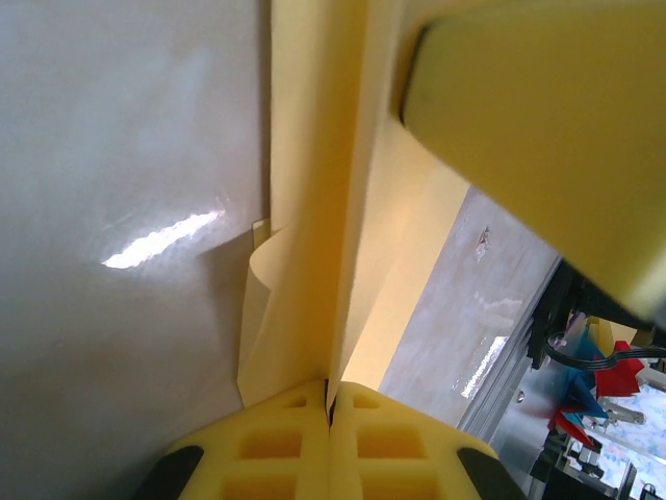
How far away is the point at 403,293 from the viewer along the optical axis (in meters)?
0.114

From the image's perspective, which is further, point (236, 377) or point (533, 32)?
point (236, 377)

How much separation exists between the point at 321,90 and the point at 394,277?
0.057 meters

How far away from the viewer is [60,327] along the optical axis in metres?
0.047

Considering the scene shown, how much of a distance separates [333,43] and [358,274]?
0.046 m

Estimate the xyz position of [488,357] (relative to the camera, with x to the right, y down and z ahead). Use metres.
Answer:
(0.089, 0.057, 0.223)

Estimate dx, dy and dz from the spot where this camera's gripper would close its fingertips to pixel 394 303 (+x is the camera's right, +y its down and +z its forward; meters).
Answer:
(0.018, -0.021, 0.018)

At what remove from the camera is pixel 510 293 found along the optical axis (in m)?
0.219

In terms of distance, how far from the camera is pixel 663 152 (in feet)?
0.130

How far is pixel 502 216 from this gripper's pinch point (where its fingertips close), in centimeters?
11.6

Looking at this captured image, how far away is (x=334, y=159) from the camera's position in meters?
0.070

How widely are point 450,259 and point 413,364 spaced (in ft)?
0.121

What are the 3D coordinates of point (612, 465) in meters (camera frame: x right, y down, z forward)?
(1.904, 1.405, 2.692)

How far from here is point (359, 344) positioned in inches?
4.02

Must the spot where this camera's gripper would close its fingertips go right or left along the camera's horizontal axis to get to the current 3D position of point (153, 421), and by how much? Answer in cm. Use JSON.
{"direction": "left", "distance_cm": 2.7}

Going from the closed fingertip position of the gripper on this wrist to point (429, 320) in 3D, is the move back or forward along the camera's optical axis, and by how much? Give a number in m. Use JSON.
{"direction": "forward", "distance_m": 0.044}

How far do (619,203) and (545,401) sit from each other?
0.591 metres

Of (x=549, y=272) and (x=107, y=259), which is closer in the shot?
(x=107, y=259)

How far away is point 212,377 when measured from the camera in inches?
2.68

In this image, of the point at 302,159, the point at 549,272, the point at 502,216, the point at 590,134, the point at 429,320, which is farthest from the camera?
the point at 549,272

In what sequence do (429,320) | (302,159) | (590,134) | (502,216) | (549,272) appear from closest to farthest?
1. (590,134)
2. (302,159)
3. (429,320)
4. (502,216)
5. (549,272)

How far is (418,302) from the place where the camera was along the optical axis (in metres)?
0.126

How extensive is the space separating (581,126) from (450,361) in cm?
14.1

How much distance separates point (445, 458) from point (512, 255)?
161 millimetres

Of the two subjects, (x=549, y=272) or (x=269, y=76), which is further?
(x=549, y=272)

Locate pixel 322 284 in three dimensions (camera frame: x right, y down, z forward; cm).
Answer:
(-0.1, 0.6, 8.1)

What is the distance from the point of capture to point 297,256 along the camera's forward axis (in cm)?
7.4
